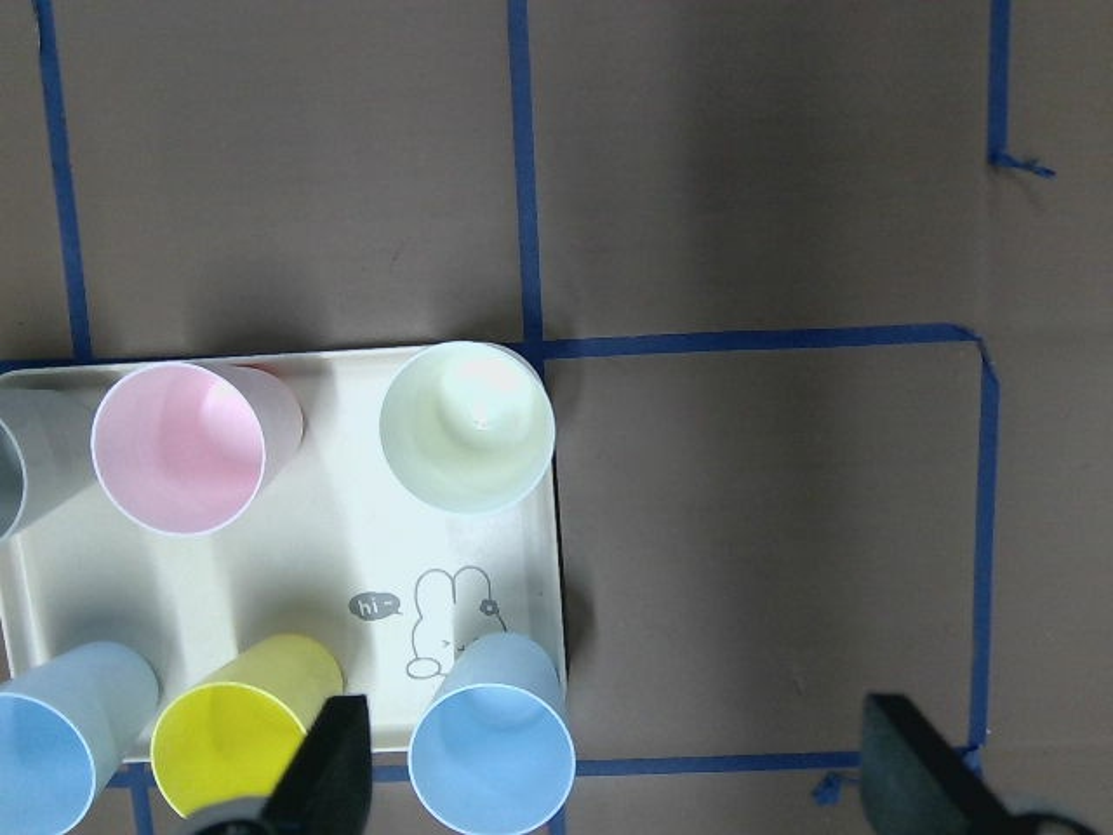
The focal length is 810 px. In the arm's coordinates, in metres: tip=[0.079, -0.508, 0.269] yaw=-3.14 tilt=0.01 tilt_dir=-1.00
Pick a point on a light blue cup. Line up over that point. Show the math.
Light blue cup: at (493, 755)
Going straight down, the gripper lands at: (590, 473)
Gap right in the image: about -0.055 m
Gap up in the image: about -0.145 m
Image right, in the arm's axes = (cos(yaw), sin(yaw)) = (cos(-3.14), sin(-3.14)) = (-1.000, -0.002)
Image up, in the arm's axes = (-sin(yaw), cos(yaw)) = (0.002, -1.000)
Move = gap right * image right + gap up * image up = -0.055 * (-1.000, -0.002) + (-0.145) * (0.002, -1.000) = (0.055, 0.145) m
New position = tip + move = (0.079, -0.508) + (0.055, 0.145) = (0.134, -0.363) m
Length of the move = sqrt(0.055^2 + 0.145^2) = 0.155 m
Lined up before moving (within 0.02 m)? 0.155 >= 0.02, so no
